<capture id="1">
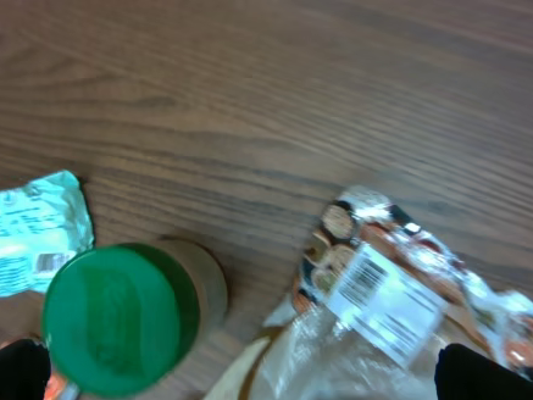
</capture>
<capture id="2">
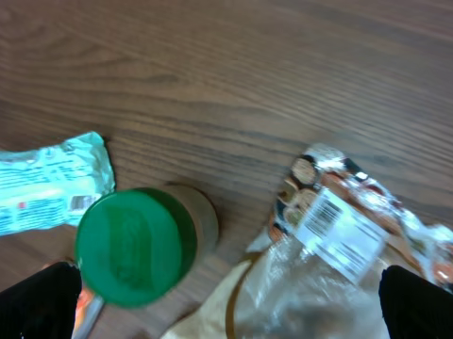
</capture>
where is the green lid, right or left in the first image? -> Left.
